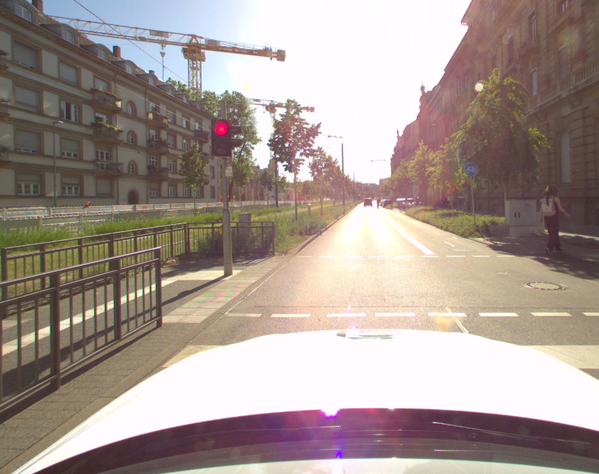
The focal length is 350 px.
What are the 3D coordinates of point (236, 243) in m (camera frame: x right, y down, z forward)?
(-1.80, 0.14, 11.07)

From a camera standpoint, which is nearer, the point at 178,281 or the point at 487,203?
the point at 178,281

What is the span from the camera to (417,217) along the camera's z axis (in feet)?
87.1

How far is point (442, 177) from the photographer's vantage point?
24861mm

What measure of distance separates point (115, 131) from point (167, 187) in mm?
10852

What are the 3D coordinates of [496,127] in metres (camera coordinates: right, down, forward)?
(8.45, -4.57, 13.29)

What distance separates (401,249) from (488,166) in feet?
21.0

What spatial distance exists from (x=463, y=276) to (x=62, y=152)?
35.1m

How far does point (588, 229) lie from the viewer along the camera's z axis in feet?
40.7

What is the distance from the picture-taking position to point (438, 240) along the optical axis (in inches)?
483

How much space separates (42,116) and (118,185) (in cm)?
957

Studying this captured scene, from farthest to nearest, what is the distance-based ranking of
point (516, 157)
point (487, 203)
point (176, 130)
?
point (176, 130) > point (487, 203) > point (516, 157)

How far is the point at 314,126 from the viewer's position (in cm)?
1659

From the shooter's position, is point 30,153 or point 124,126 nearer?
point 30,153

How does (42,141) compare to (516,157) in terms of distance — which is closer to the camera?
(516,157)

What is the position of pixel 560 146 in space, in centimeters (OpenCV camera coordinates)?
(1431, -481, 1646)

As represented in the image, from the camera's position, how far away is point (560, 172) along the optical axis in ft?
54.5

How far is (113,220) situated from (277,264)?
628 inches

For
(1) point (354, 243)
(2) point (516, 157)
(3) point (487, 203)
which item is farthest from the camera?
(3) point (487, 203)

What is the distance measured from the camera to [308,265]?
8276mm

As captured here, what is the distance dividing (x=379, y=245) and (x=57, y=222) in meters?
14.8

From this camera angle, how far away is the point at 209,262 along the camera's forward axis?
9.26 m

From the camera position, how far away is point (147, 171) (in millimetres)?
42551
